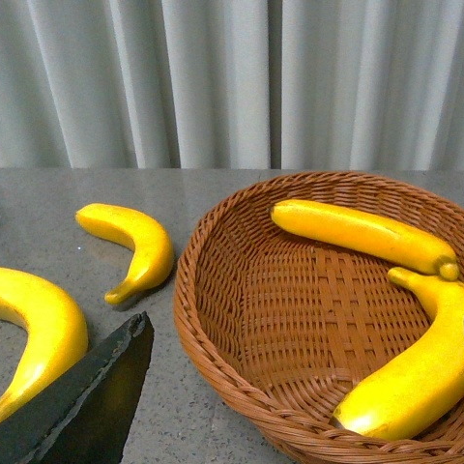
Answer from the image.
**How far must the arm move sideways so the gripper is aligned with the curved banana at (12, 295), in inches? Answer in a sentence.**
The lateral shift required before the jaws line up with the curved banana at (12, 295) is 8 inches left.

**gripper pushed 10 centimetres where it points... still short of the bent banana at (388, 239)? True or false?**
True

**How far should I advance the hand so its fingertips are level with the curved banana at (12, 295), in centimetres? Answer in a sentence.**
For the fingertips to be even with the curved banana at (12, 295), the arm must advance 17 centimetres.

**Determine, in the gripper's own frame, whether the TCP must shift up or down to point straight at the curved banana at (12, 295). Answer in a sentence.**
In the gripper's frame, the vertical direction toward the curved banana at (12, 295) is down.

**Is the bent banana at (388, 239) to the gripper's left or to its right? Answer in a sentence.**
For alignment with the bent banana at (388, 239), the direction of travel is right.

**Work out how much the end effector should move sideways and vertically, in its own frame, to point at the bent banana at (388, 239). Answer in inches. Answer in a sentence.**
To line the gripper up with the bent banana at (388, 239) in its own frame, it should move 4 inches right and 4 inches down.

